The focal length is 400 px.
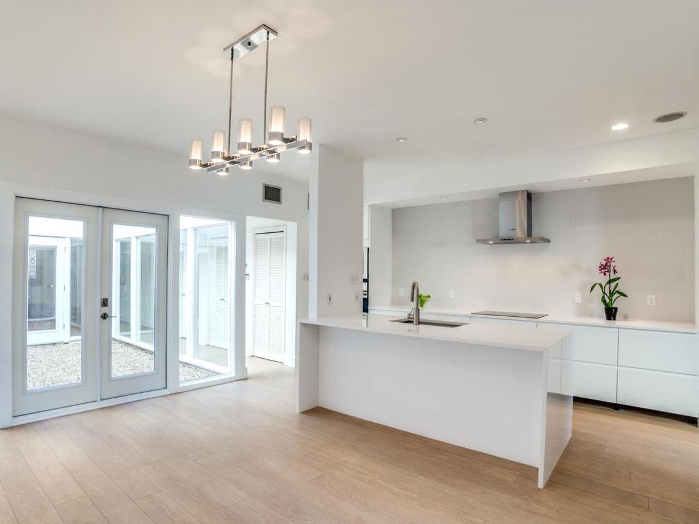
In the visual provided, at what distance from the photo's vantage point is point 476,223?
5718 mm

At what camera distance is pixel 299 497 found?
2.42 meters

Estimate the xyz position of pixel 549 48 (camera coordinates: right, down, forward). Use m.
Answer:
(1.20, -1.29, 2.54)

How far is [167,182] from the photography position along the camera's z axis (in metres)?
4.48

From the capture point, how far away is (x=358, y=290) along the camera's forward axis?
4690mm

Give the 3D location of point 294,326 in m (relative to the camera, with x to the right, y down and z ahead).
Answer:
(-0.84, 0.96, 5.99)

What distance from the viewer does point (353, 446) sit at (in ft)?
10.5

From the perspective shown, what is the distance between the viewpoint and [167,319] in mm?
4515

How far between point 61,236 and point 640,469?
17.2 feet

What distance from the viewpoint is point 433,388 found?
3400 millimetres

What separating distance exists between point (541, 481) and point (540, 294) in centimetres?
298

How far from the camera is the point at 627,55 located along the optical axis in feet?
8.65

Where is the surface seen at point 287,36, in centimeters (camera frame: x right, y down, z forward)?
(-36, -130, 235)

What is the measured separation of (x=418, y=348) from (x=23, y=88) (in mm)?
3694

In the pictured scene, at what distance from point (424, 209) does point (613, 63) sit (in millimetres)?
3542

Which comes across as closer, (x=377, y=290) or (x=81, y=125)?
(x=81, y=125)

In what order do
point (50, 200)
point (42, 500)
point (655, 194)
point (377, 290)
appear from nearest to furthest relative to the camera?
point (42, 500) < point (50, 200) < point (655, 194) < point (377, 290)

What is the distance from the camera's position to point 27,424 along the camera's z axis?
3462 millimetres

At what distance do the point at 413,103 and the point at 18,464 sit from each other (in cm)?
398

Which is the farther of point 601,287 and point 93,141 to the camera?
point 601,287

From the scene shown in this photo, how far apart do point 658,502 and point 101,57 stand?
4439mm

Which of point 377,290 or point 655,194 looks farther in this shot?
point 377,290

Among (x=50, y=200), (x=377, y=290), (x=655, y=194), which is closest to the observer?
(x=50, y=200)
